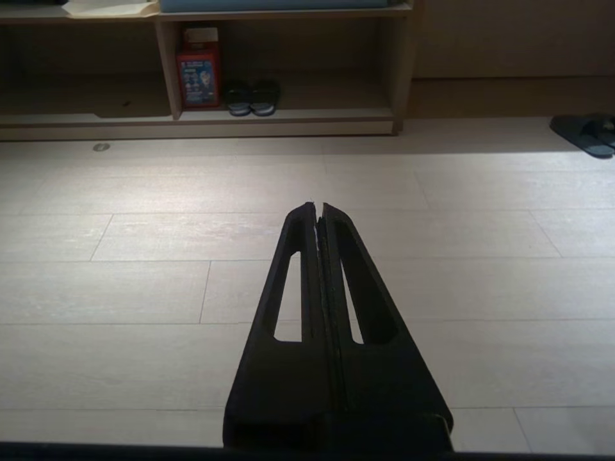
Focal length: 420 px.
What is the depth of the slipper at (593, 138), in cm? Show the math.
Real size ~ 23.1 cm
Edges: (557, 116), (614, 151)
Apparent size = sqrt((614 - 557)**2 + (151 - 116)**2) = 67 px
Depth = focal length * real size / apparent size = 420 * 23.1 / 67 = 144.8 cm
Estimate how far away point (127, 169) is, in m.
1.41
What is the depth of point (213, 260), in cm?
107.1
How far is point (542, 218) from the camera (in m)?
1.18
